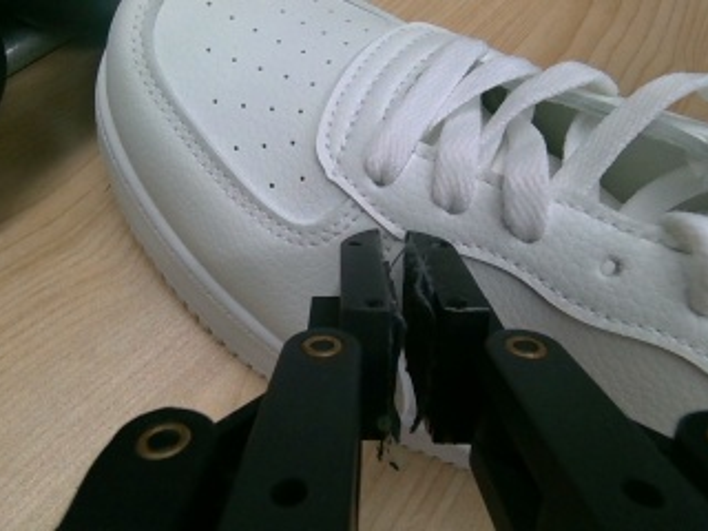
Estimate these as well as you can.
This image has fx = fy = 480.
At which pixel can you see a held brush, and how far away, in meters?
I'd need a view that shows the held brush, and this one doesn't.

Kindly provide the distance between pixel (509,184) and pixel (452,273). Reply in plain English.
Estimated: 0.028 meters.

